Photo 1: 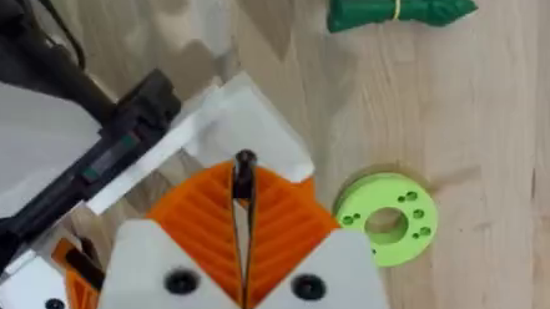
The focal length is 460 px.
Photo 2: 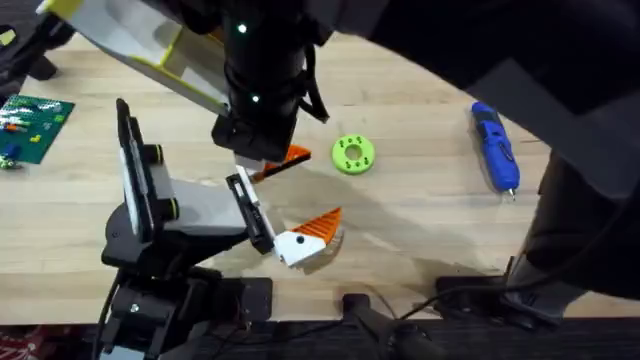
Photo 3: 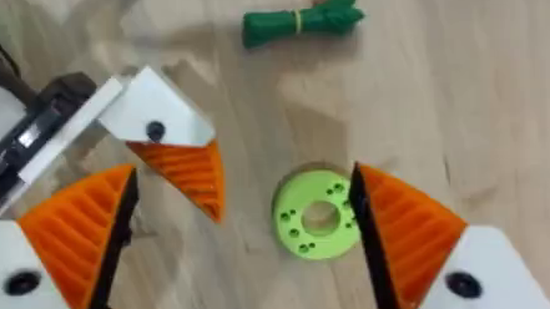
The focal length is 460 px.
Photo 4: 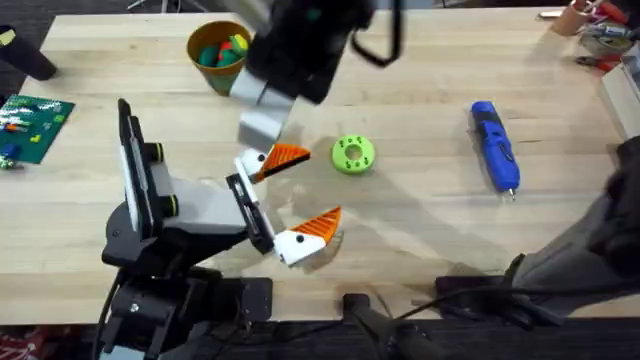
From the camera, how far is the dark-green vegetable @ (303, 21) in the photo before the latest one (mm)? 419 mm
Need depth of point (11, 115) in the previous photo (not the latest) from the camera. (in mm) 223 mm
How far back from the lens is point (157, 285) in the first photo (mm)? 113 mm
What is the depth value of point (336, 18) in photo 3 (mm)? 414 mm
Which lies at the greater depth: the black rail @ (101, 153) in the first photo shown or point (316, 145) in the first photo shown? Point (316, 145) in the first photo shown
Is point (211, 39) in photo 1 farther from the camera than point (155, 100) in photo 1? Yes
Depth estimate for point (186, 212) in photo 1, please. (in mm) 144 mm
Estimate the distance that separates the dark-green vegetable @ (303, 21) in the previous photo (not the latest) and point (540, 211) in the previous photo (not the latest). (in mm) 322 mm
